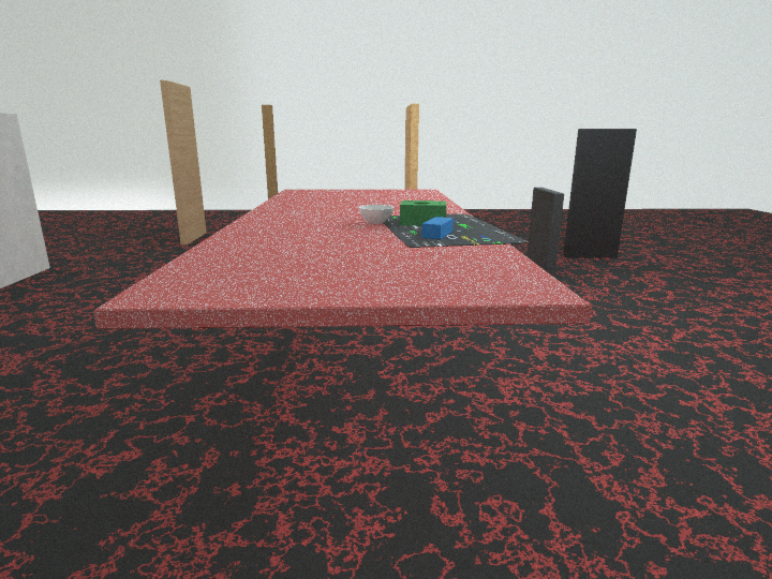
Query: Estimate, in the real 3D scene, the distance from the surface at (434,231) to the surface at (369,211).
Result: 216 mm
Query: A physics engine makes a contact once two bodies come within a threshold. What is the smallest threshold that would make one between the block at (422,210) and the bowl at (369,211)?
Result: 17 mm
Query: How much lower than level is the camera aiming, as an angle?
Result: 18 degrees
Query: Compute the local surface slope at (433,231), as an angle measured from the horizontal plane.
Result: 90 degrees
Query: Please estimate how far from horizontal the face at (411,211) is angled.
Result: 90 degrees
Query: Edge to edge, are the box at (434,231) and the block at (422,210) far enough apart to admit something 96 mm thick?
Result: Nope
